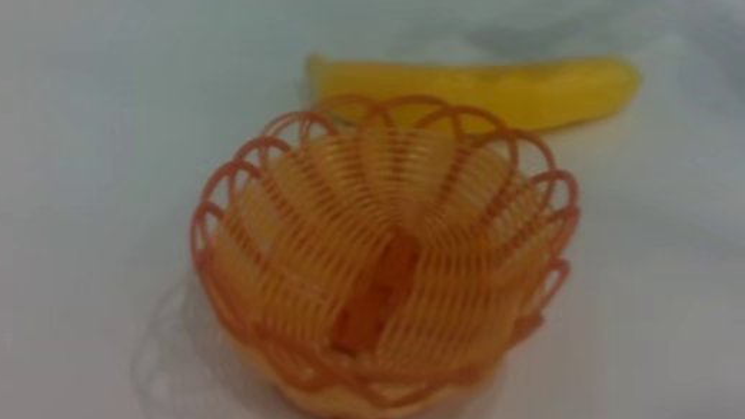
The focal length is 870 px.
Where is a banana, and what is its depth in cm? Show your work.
Location: (474, 92)
Edge pixels: (309, 91), (633, 95)
Span in the image = √((633 − 309)² + (95 − 91)²) = 324 px
True span ≈ 17.8 cm
Distance from the camera = focal length × true span / span in the image = 870 × 17.8 / 324 = 47.8 cm
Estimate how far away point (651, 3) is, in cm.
65.8
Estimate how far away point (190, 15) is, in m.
0.603
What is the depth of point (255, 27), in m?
0.586
